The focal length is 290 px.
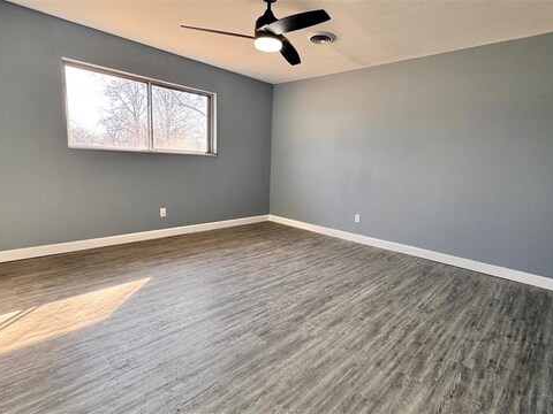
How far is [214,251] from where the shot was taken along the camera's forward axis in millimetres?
3797

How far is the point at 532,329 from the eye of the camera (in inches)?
79.1

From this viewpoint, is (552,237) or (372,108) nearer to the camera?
(552,237)

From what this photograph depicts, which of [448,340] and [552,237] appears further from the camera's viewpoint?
[552,237]

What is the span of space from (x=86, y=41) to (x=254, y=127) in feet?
8.12

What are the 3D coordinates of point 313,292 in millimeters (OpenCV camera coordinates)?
(359, 787, 2631)

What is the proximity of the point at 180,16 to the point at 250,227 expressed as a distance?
126 inches

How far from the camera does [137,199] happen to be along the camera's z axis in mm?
4110

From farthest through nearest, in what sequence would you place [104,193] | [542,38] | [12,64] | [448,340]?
[104,193], [12,64], [542,38], [448,340]

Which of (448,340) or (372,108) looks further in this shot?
(372,108)

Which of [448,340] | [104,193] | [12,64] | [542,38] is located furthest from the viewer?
[104,193]

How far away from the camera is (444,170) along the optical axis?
3363mm

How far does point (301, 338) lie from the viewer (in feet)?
6.42

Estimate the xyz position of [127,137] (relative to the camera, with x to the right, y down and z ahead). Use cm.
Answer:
(-189, -90, 396)

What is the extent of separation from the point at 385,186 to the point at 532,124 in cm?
175

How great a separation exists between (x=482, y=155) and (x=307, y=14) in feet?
8.10

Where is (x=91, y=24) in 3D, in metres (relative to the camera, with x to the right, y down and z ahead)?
(-1.98, -1.99, 3.39)

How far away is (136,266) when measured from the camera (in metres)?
3.26

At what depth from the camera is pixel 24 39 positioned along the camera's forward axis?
3145 mm

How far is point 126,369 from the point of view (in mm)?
1703

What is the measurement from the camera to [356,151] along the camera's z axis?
4.26 m

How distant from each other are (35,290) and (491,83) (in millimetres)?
4839

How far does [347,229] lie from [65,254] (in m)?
3.62
